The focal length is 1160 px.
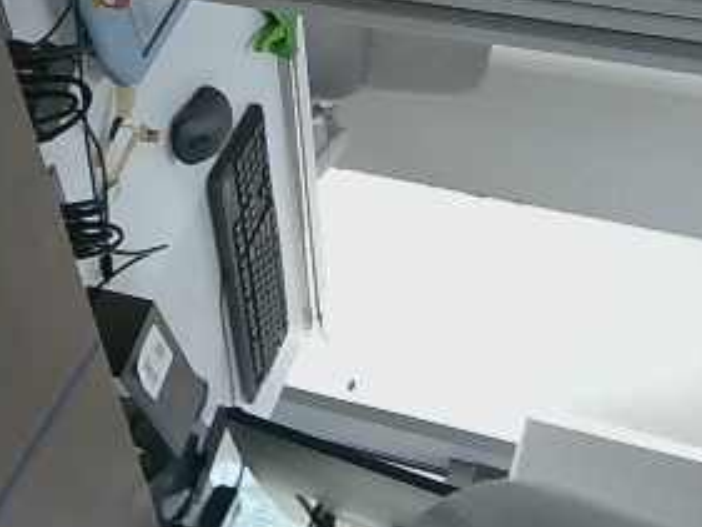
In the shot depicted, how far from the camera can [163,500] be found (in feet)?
4.299

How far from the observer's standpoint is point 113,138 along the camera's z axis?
41.51 inches

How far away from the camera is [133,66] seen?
1001mm

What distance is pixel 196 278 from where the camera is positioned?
1.343m

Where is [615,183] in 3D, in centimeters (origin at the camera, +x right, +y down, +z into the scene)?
(55.2, -16.9, 245.3)

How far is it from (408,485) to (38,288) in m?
0.447

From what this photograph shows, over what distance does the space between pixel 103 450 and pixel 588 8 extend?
1.977ft

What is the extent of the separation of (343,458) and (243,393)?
0.517 metres

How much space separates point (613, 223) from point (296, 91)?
1.090 m

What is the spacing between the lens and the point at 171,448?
1.207 metres

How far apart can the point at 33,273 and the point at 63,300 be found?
5.4 cm

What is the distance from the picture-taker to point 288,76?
1.481m

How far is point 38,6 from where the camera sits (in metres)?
0.887

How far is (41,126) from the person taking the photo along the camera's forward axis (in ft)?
2.673

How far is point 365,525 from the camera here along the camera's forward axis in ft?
4.217

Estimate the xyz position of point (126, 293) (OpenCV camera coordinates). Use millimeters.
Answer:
(-228, 30, 1175)

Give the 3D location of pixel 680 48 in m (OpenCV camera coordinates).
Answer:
(0.143, -0.093, 0.505)
